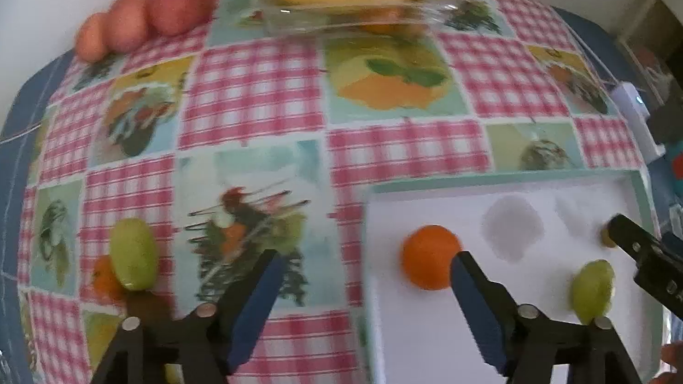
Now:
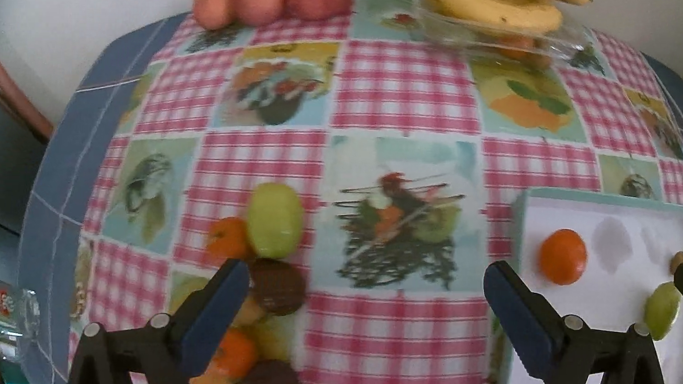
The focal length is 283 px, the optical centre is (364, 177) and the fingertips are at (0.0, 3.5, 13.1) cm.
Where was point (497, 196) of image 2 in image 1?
[347, 195]
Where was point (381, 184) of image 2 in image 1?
[223, 202]
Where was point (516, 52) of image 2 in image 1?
[378, 26]
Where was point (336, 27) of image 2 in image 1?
[195, 39]
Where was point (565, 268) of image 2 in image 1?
[433, 270]
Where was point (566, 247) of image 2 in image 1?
[431, 246]
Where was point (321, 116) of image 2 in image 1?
[170, 140]
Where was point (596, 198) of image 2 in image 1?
[475, 179]
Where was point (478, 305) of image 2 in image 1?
[338, 319]
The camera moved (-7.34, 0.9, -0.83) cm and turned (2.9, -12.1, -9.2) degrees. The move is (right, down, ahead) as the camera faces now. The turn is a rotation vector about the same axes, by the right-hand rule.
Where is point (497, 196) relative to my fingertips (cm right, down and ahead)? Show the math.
Same point in image 1: (347, 195)
Lens distortion: too large to triangulate
Depth: about 19.7 cm
Right of the camera: about 10.1 cm
Down from the camera: about 1.4 cm
Offset = (right, down, depth) - fingertips = (10.1, 1.4, 19.7) - (0.0, 3.5, 13.1) = (10.1, -2.1, 6.6) cm
Would the fingertips close on that exact spot? no
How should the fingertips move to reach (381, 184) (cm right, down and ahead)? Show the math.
Same point in image 1: (223, 202)
Lens distortion: too large to triangulate
Depth: about 20.6 cm
Right of the camera = (x - centre x) * depth / focal length = (381 - 364) * 20.6 / 283 = 1.2 cm
Down from the camera = (y - centre y) * depth / focal length = (184 - 177) * 20.6 / 283 = 0.5 cm
Offset = (right, down, depth) - fingertips = (1.2, 0.5, 20.6) - (0.0, 3.5, 13.1) = (1.2, -3.0, 7.5) cm
Would the fingertips close on that exact spot? no
